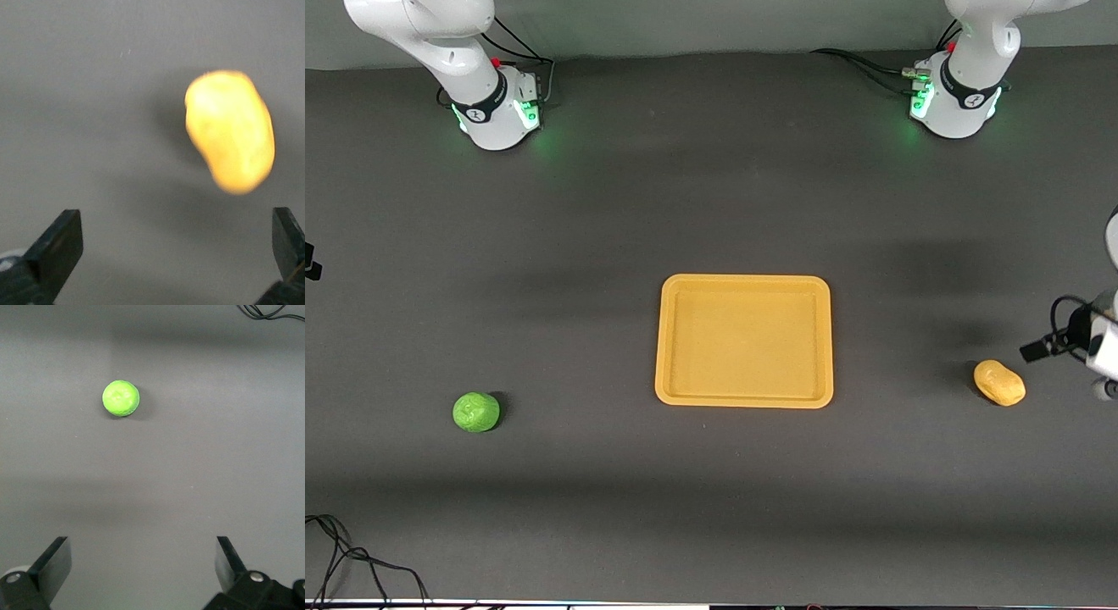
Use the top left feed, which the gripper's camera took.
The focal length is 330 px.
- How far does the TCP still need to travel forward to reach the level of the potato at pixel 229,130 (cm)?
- About 6.0 cm.
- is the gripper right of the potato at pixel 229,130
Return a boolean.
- False
